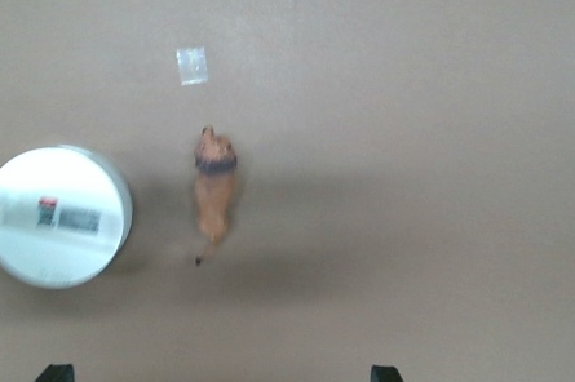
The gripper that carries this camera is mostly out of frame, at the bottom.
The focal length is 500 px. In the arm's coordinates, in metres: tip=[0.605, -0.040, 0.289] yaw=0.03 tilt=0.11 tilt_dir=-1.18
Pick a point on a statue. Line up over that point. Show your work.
Statue: pixel (216, 186)
Where the gripper would land: (231, 194)
Gap right in the picture ≈ -0.010 m
Gap up in the picture ≈ 0.018 m
Picture right, in the arm's axes = (cos(yaw), sin(yaw)) = (cos(0.03), sin(0.03)) = (1.000, 0.030)
Picture up, in the arm's axes = (-sin(yaw), cos(yaw)) = (-0.030, 1.000)
Move = gap right * picture right + gap up * picture up = -0.010 * (1.000, 0.030) + 0.018 * (-0.030, 1.000) = (-0.011, 0.018) m
Goal = tip + move = (0.605, -0.040) + (-0.011, 0.018) = (0.594, -0.022) m
Length of the move = sqrt((-0.011)^2 + 0.018^2) = 0.021 m
Lined up to begin with (within 0.02 m)? 0.021 >= 0.02, so no
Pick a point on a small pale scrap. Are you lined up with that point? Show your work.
Small pale scrap: pixel (191, 66)
Where the gripper would land: (231, 194)
Gap right in the picture ≈ -0.031 m
Gap up in the picture ≈ 0.114 m
Picture right, in the arm's axes = (cos(yaw), sin(yaw)) = (cos(0.03), sin(0.03)) = (1.000, 0.030)
Picture up, in the arm's axes = (-sin(yaw), cos(yaw)) = (-0.030, 1.000)
Move = gap right * picture right + gap up * picture up = -0.031 * (1.000, 0.030) + 0.114 * (-0.030, 1.000) = (-0.034, 0.113) m
Goal = tip + move = (0.605, -0.040) + (-0.034, 0.113) = (0.571, 0.073) m
Length of the move = sqrt((-0.034)^2 + 0.113^2) = 0.118 m
Lined up (within 0.02 m)? 0.118 >= 0.02, so no
